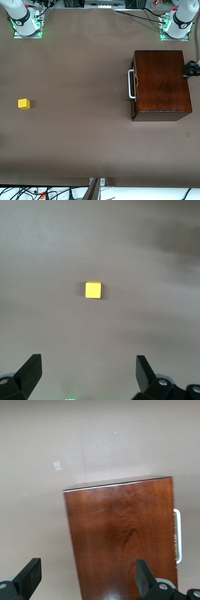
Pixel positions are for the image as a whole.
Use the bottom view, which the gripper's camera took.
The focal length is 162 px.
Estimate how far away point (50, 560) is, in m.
0.639
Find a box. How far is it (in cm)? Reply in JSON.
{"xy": [125, 537], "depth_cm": 39.4}
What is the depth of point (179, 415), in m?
0.535
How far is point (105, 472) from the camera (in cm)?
57.4
